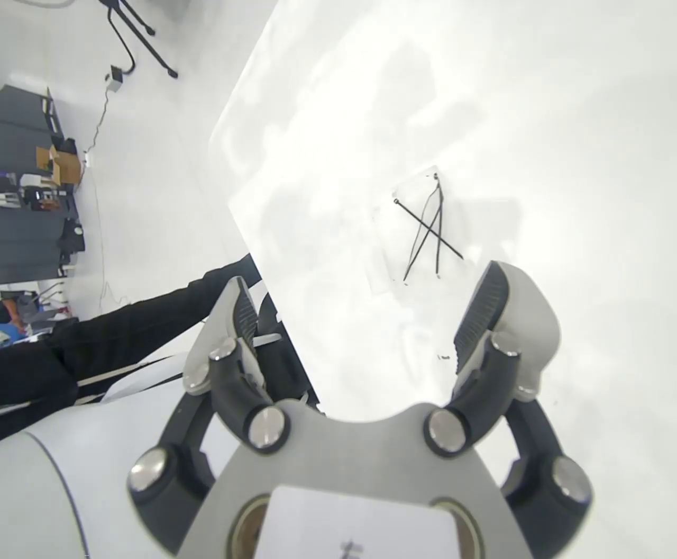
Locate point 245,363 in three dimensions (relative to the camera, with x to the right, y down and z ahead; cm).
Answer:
(-3.8, 3.5, 8.0)

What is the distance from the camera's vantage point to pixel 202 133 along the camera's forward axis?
161.9cm

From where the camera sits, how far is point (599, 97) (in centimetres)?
16.1

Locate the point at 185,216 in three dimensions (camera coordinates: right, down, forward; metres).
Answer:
(-1.397, -0.360, 1.894)

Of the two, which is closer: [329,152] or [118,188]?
[329,152]

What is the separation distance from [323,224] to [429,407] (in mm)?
261

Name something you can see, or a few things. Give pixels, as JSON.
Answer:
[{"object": "clear plastic sleeve", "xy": [387, 248]}, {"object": "thin black plastic zip ties", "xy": [433, 228]}]

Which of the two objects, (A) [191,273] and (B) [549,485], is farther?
(A) [191,273]

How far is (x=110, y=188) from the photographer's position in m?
2.616

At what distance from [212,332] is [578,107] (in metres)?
0.263

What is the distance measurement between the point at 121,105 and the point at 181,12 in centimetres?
126.2

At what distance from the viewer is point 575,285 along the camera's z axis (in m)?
0.177

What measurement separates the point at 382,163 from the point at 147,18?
287.2 cm

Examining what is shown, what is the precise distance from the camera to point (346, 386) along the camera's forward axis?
305 millimetres

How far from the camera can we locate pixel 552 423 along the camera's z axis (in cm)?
19.2

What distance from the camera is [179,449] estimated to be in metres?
0.066

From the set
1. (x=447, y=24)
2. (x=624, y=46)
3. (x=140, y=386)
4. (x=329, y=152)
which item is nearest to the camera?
(x=624, y=46)

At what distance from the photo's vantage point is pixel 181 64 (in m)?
1.640
